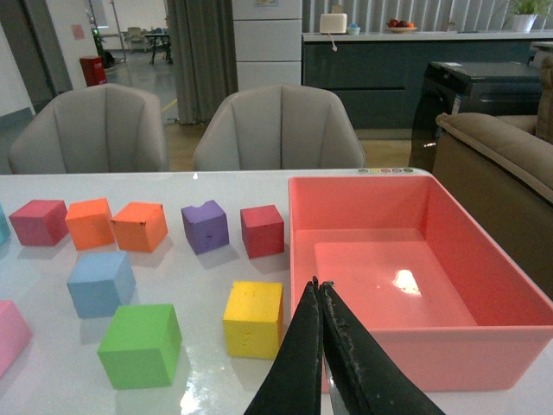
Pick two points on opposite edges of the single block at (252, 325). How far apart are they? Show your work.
Actual size ≈ 8.6 cm
Edges: (252, 281), (252, 357)
Size in pixels = 357 - 281 = 76 px
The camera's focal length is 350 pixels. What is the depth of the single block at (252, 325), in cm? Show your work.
Distance from the camera = focal length * actual size / size in pixels = 350 * 8.6 / 76 = 39.6 cm
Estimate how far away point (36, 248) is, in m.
0.596
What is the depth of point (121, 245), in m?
0.578
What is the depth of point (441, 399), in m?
0.350
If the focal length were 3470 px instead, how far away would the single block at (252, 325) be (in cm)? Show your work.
Distance from the camera = focal length * actual size / size in pixels = 3470 * 8.6 / 76 = 392.7 cm
